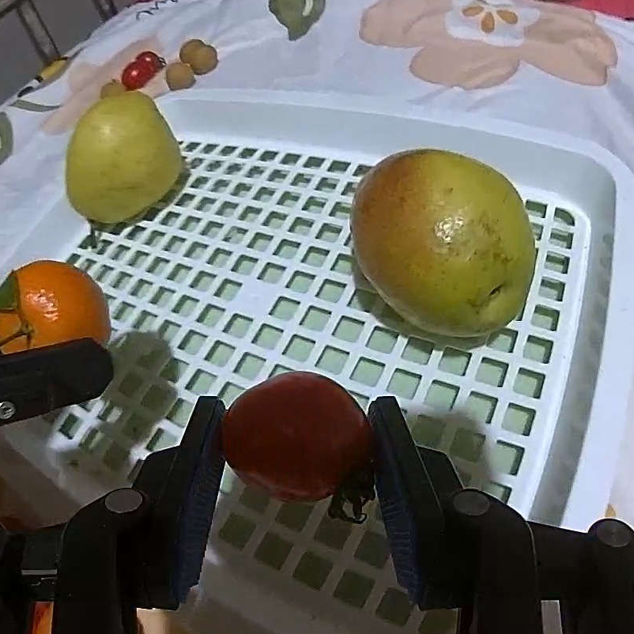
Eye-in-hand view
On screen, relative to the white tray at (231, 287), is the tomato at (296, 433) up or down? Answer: down
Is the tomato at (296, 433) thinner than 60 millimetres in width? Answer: yes
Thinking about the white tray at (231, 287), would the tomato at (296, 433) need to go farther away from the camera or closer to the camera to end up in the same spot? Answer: farther
